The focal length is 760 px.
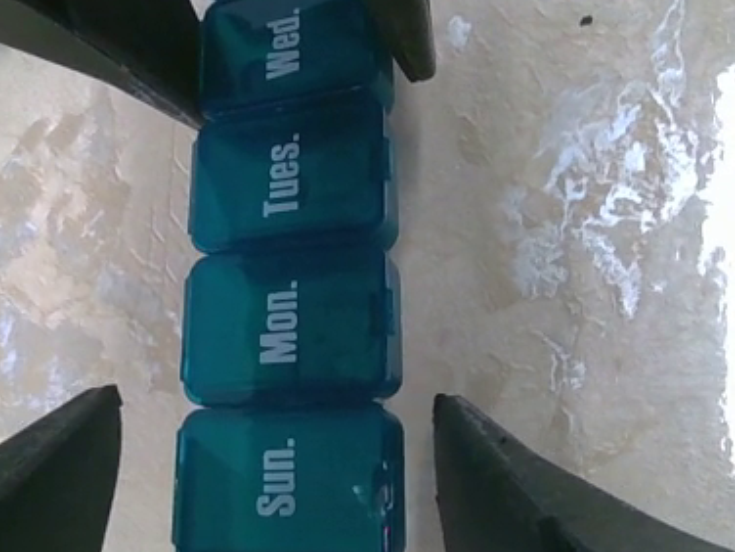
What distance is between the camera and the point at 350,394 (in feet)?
0.424

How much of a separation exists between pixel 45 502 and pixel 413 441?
0.351 feet

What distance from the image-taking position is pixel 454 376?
19.4 cm

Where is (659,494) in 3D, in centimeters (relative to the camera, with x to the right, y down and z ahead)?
(6.7, 5.0, 17.8)

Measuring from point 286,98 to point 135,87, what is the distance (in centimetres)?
2.9

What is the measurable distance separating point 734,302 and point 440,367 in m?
0.070

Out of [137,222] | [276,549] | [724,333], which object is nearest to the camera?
[276,549]

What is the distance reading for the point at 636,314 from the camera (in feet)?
0.611

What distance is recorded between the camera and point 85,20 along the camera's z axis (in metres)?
0.119

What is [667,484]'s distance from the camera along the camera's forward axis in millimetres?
178

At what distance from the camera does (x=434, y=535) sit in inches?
7.41

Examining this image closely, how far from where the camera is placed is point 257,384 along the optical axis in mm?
132

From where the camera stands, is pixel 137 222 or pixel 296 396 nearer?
pixel 296 396

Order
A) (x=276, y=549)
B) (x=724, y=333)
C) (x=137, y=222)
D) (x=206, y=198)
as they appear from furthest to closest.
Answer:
(x=137, y=222)
(x=724, y=333)
(x=206, y=198)
(x=276, y=549)

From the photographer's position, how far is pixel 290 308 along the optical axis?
135 millimetres

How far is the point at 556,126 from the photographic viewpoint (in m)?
0.199

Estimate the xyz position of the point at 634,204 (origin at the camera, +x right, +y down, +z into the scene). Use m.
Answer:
(0.065, -0.017, 0.191)

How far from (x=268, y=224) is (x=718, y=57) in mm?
124

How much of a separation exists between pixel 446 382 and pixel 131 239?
10.2 cm

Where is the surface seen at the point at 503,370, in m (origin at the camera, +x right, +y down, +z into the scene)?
(0.033, 0.024, 0.191)

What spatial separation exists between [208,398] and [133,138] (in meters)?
0.121

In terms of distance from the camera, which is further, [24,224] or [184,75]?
[24,224]

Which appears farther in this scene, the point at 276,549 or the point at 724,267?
the point at 724,267
